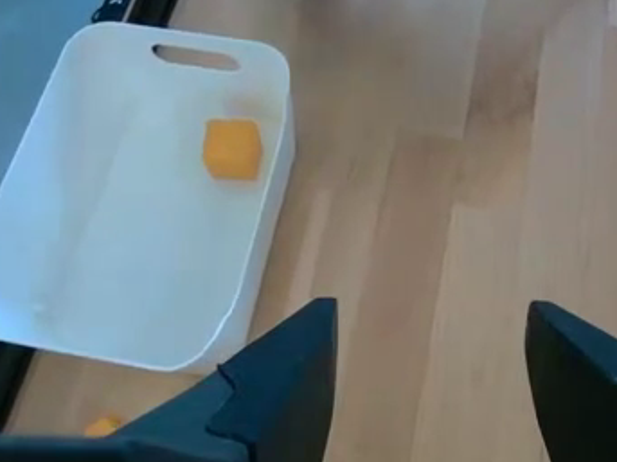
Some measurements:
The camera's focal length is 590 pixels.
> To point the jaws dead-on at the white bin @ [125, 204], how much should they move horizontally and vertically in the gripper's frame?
It's 19.0 centimeters to the left and 6.8 centimeters down in the gripper's frame.
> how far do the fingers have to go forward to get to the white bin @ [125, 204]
Looks like 28.9 centimeters.
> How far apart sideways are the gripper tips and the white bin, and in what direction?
Roughly 19.0 centimeters to the left.
